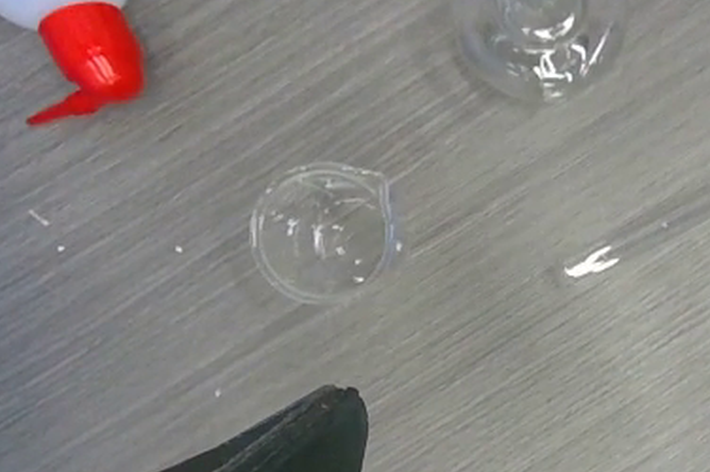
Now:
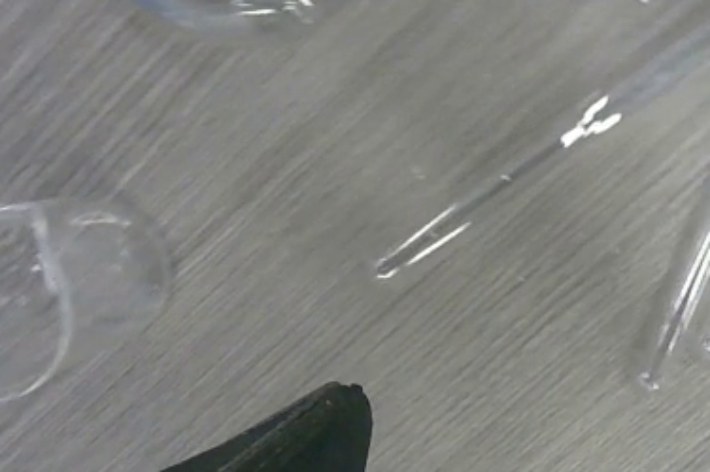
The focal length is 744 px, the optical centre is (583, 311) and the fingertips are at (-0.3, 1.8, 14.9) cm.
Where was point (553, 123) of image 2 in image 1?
[703, 192]
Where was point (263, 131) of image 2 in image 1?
[499, 163]
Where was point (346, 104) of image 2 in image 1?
[562, 155]
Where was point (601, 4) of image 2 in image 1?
out of view
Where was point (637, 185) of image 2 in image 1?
out of view
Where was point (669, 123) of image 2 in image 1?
out of view
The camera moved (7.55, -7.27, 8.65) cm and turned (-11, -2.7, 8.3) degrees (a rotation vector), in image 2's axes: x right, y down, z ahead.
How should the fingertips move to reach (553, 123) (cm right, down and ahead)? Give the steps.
Match in image 1: (703, 192)
Lens distortion: small
Without the rotation = (703, 192) rotated by (11, 2.7, -8.3) degrees = (716, 17)
Shift in x = 716 - 553 = 163 px
Pixels from centre = 716 - 583 = 133 px
Depth = (focal length * move right - pixels from centre * move ahead) / shift = (744 * 7.55 - 133 * 8.65) / 163 = (5617.2 - 1150.45) / 163 = 4466.75 / 163 = 27.4 cm
Right of the camera = (x - centre x) * depth / focal length = (553 - 583) * 27.4 / 744 = -1.1 cm
Down from the camera = (y - centre y) * depth / focal length = (123 - 311) * 27.4 / 744 = -6.9 cm
From the fingertips = (right, down, depth) - fingertips = (-1.1, -6.9, 27.4) - (-0.3, 1.8, 14.9) = (-0.8, -8.7, 12.5) cm
If I closed now, would that point be between the fingertips? no
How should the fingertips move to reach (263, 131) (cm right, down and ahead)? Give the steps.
Match in image 1: (499, 163)
Lens distortion: small
Without the rotation = (499, 163) rotated by (11, 2.7, -8.3) degrees = (498, 21)
Shift in x = 498 - 263 = 235 px
Pixels from centre = 498 - 583 = -85 px
Depth = (focal length * move right - pixels from centre * move ahead) / shift = (744 * 7.55 - (-85) * 8.65) / 235 = (5617.2 - (-735.25)) / 235 = 6352.45 / 235 = 27.0 cm
Right of the camera = (x - centre x) * depth / focal length = (263 - 583) * 27.0 / 744 = -11.6 cm
Down from the camera = (y - centre y) * depth / focal length = (131 - 311) * 27.0 / 744 = -6.5 cm
From the fingertips = (right, down, depth) - fingertips = (-11.6, -6.5, 27.0) - (-0.3, 1.8, 14.9) = (-11.3, -8.3, 12.1) cm
If I closed now, would that point be between the fingertips? no
